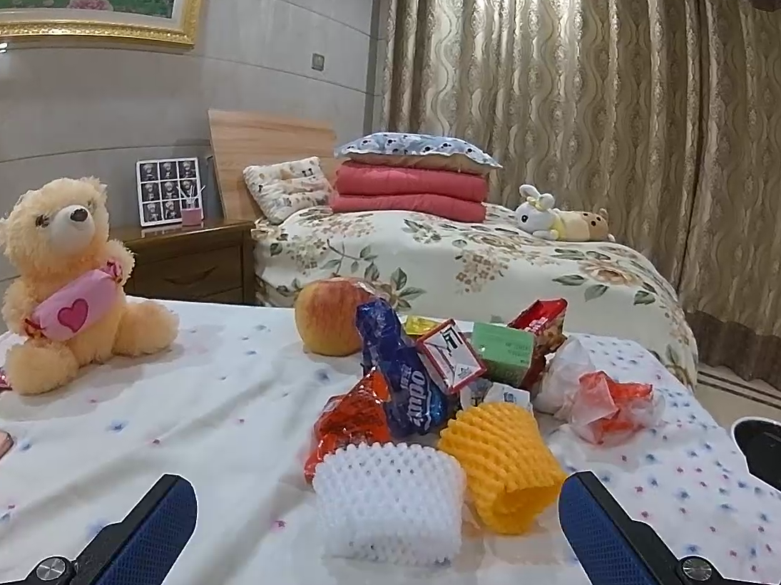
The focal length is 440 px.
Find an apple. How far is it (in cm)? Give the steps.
Location: (328, 317)
Edges: (320, 354), (339, 277)
Span in pixels = sqrt((339 - 320)^2 + (354 - 277)^2) = 79 px
Real span: about 8.0 cm
Depth = focal length * real span / span in pixels = 440 * 8.0 / 79 = 44.6 cm
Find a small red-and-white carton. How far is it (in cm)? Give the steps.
Location: (453, 358)
Edges: (431, 329), (466, 385)
Span in pixels = sqrt((466 - 431)^2 + (385 - 329)^2) = 66 px
Real span: about 4.7 cm
Depth = focal length * real span / span in pixels = 440 * 4.7 / 66 = 31.3 cm
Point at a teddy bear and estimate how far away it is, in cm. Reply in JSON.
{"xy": [65, 284], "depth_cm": 34.2}
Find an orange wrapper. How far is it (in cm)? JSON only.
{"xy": [352, 419], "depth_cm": 28.2}
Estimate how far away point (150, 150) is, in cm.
135.8
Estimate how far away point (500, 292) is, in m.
1.094
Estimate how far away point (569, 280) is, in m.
1.013
